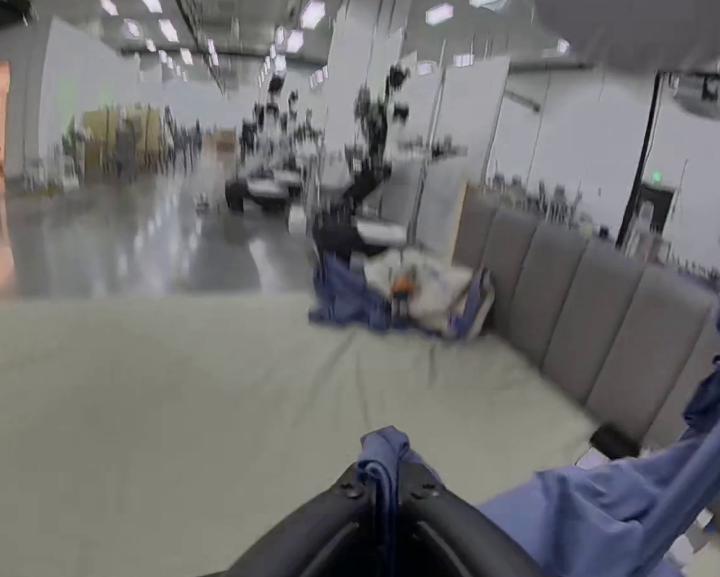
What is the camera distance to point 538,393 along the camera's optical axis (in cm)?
73.3

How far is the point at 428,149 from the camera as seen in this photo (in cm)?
251.0

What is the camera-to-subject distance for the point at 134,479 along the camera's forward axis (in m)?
0.402

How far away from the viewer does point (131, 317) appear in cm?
79.1

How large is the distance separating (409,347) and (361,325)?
0.142 meters

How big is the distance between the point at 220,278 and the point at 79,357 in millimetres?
1754

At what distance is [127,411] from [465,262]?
976mm

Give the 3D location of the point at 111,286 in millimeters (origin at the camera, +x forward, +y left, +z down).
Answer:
(1972, 1568, -33)

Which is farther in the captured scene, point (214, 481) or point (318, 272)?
point (318, 272)

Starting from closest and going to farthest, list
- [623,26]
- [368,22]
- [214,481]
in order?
[214,481] < [623,26] < [368,22]

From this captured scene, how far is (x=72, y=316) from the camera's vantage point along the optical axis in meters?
0.738

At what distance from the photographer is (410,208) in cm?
379.9

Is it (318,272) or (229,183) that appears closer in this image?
(318,272)

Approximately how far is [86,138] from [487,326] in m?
7.052

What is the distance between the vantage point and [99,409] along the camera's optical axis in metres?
0.503

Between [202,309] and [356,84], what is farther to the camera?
[356,84]

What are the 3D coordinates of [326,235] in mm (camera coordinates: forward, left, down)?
(2623, 243, -382)

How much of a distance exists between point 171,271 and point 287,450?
216.6cm

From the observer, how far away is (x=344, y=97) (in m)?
5.533

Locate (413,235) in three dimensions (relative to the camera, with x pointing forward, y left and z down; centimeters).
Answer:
(372.0, -55.3, -55.5)

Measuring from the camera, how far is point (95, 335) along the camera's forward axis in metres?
0.688

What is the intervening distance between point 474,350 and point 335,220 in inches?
77.08

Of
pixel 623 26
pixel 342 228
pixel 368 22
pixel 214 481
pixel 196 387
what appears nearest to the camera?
pixel 214 481
